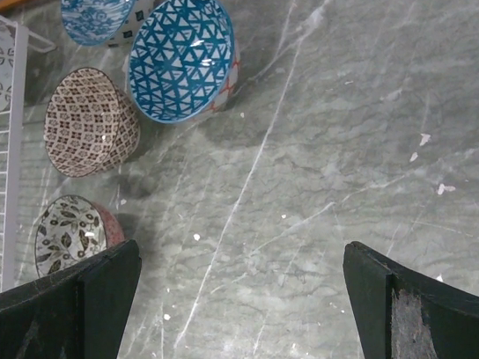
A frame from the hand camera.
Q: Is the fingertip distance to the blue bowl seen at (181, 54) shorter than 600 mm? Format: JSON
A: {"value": true}
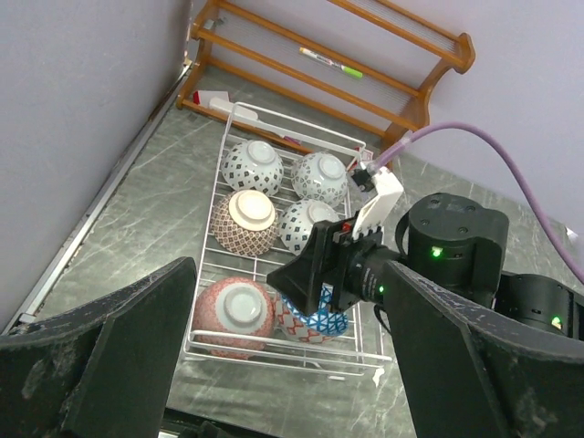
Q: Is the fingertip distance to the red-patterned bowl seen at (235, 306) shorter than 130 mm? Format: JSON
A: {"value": false}
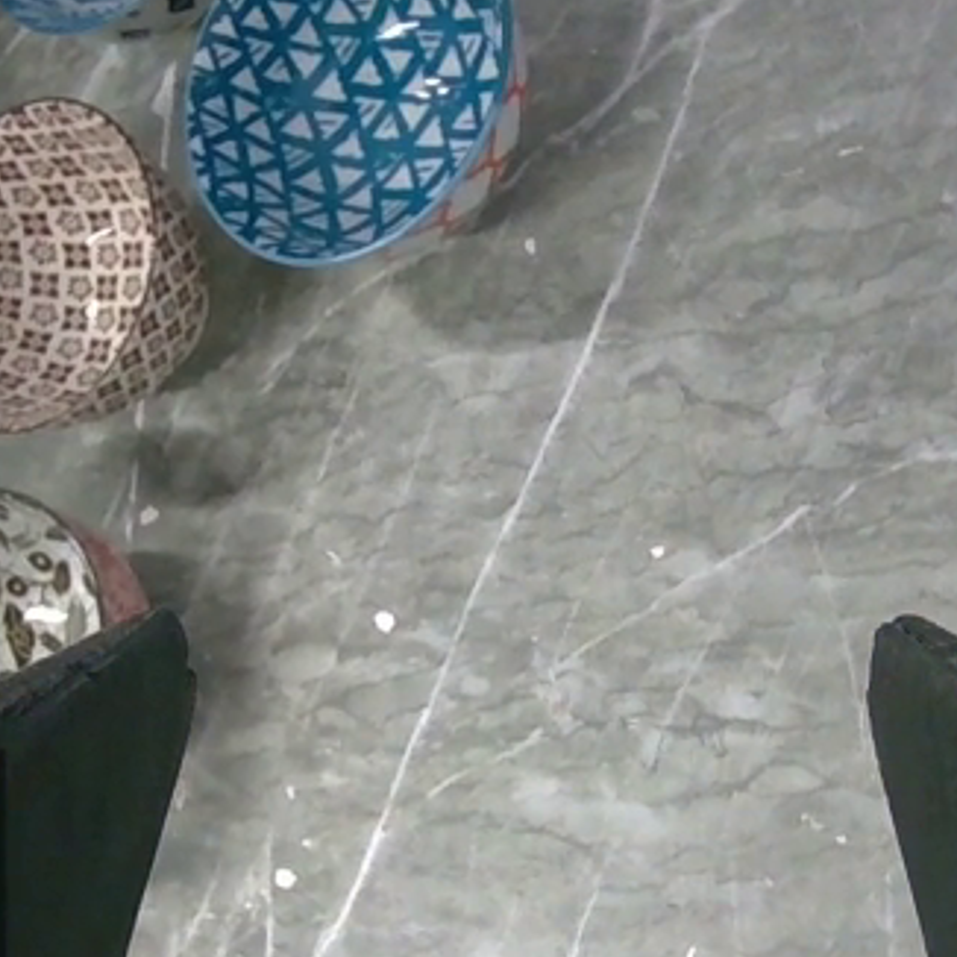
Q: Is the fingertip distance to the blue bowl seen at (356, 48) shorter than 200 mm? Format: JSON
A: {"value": false}
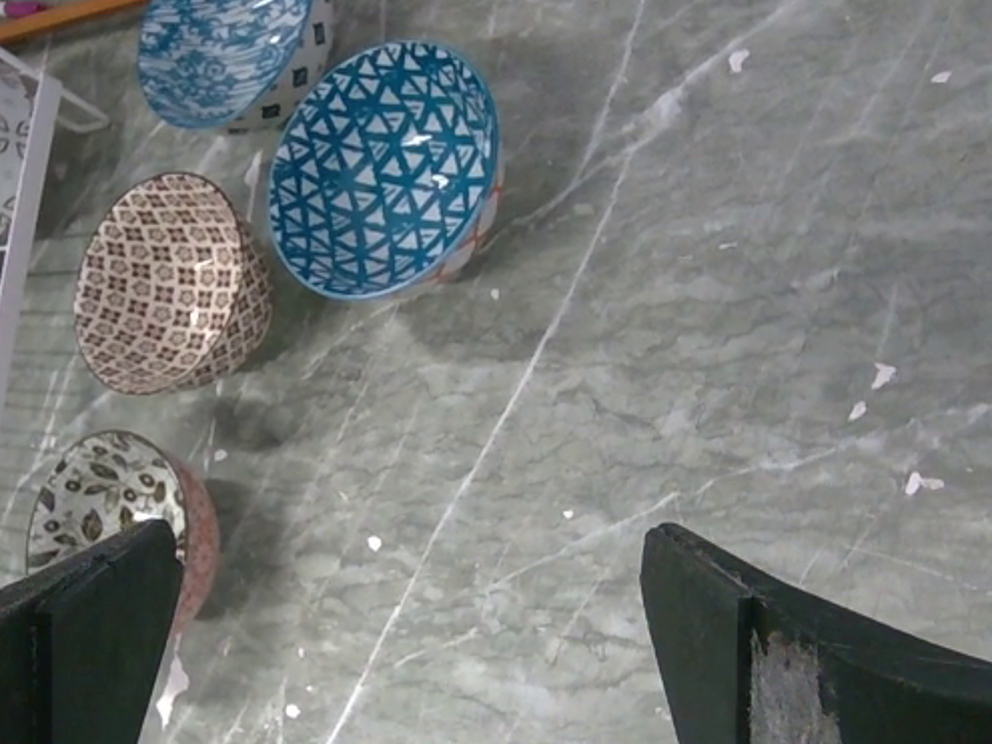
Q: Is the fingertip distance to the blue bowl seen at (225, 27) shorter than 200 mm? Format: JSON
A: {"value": false}
